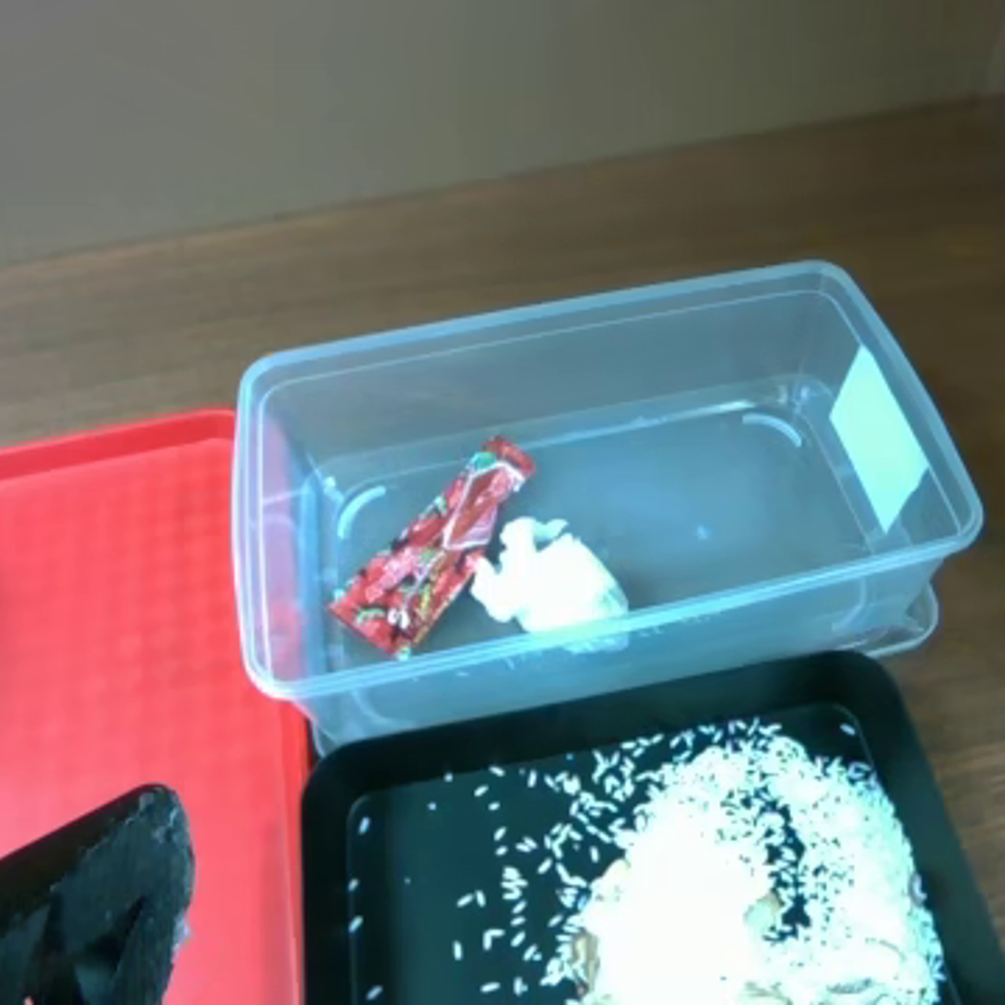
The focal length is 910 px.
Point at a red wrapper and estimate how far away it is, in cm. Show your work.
Location: (403, 587)
Edges: (362, 636), (526, 457)
Span in pixels = √((526 − 362)² + (636 − 457)²) = 243 px
True span ≈ 13.0 cm
Distance from the camera = focal length × true span / span in pixels = 910 × 13.0 / 243 = 48.7 cm
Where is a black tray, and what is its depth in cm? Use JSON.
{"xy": [392, 875], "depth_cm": 39.9}
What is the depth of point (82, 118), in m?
0.567
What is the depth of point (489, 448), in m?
0.503
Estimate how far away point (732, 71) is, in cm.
66.7
